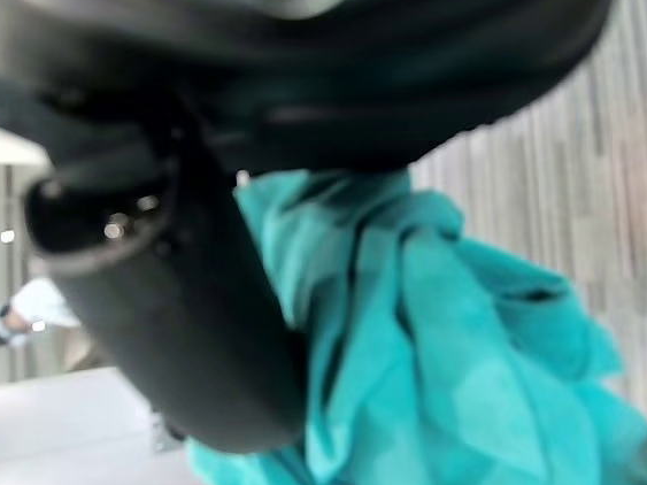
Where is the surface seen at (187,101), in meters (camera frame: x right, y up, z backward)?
(-0.026, 0.027, -0.067)

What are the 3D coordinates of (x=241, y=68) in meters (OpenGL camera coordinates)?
(-0.014, 0.030, -0.061)

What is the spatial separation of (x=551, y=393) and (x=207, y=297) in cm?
8.5

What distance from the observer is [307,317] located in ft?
0.285

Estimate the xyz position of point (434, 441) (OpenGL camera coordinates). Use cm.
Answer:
(2.8, -5.0, -8.6)

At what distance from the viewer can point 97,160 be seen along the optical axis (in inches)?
2.46

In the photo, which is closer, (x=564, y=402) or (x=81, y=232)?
(x=81, y=232)

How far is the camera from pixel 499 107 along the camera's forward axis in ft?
0.208

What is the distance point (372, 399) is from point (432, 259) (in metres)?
0.037

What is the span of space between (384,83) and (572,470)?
9.3 cm

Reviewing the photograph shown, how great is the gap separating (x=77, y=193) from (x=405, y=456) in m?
0.093

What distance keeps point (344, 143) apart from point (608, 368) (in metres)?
0.109

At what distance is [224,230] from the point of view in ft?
0.227

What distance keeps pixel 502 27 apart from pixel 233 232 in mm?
56

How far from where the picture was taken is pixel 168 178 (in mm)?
64

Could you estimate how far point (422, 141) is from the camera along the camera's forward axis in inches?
3.02

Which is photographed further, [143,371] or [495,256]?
[495,256]

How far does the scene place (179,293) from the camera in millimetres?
66

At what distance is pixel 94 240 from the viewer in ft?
0.196

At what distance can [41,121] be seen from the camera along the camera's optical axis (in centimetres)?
6.0
